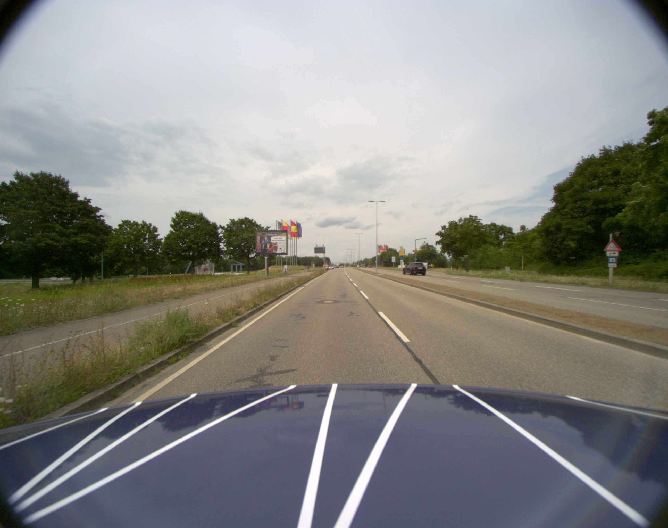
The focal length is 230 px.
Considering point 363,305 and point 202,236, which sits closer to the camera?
point 363,305

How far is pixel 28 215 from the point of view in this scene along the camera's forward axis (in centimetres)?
2635

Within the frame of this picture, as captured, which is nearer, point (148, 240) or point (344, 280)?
point (344, 280)

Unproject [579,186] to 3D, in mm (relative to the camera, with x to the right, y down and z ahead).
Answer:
(24216, -7888, 23243)

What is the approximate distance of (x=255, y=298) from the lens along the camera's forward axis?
9766 millimetres

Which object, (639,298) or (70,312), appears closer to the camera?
(70,312)

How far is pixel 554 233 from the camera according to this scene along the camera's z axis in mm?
24634

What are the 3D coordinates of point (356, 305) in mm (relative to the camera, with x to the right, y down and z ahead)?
(878, 1599, 9596)

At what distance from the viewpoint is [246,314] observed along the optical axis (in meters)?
7.70

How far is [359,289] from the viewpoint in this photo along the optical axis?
15389mm

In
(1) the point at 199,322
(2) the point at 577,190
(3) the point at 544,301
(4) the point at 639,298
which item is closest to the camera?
(1) the point at 199,322

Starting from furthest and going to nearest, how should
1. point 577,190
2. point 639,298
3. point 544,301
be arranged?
point 577,190 → point 639,298 → point 544,301

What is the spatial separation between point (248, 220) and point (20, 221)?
30.5 m

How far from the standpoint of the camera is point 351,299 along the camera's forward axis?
11.2 metres

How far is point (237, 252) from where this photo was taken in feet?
169

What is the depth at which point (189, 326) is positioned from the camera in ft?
16.2

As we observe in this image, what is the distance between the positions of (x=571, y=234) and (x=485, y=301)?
980 inches

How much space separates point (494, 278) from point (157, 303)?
1159 inches

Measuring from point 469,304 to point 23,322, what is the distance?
1246 centimetres

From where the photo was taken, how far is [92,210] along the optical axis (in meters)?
32.4

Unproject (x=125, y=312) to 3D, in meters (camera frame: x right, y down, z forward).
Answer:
(-7.00, 1.54, 7.84)

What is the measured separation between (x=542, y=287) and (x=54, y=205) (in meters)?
52.2

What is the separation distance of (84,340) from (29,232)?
119 feet
